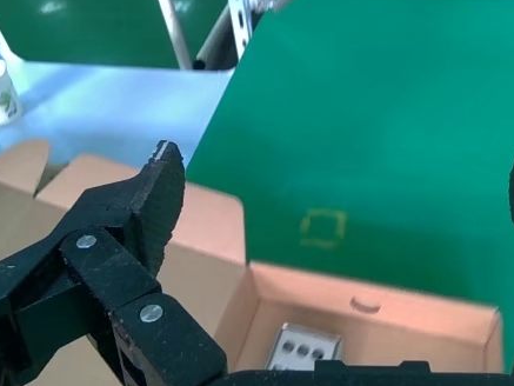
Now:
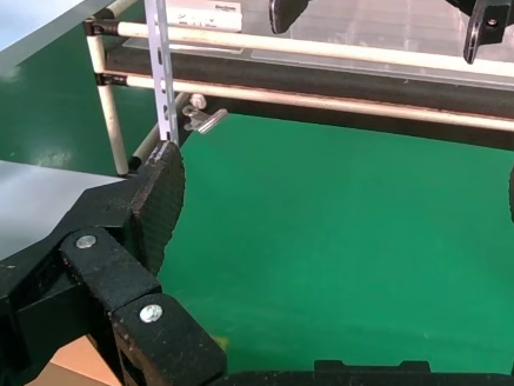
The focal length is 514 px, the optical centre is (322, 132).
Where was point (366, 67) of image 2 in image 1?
out of view
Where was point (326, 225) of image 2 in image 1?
[433, 91]
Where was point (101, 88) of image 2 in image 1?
out of view
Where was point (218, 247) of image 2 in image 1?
[316, 121]
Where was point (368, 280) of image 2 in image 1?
[493, 145]
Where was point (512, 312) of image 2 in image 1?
out of view
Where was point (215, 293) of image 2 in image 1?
[322, 167]
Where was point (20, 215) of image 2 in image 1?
[97, 115]
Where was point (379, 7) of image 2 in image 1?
out of view
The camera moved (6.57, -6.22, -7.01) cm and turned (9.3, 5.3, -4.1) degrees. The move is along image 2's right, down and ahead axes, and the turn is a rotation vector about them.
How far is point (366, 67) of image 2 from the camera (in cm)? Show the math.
Match in image 1: out of view, so can't triangulate
Depth ≈ 103.2 cm
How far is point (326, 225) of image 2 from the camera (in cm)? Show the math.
Match in image 1: (433, 91)
Lens distortion: small
Corrected for the turn = (433, 91) rotated by (-9.3, -5.3, 4.1) degrees = (384, 181)
Disparity in x = 384 - 326 = 58 px
Pixels from centre = 384 - 322 = 62 px
Depth = (focal length × move right - pixels from centre × move ahead) / disparity = (514 × 6.57 - 62 × (-7.01)) / 58 = (3376.98 - (-434.62)) / 58 = 3811.6 / 58 = 65.7 cm
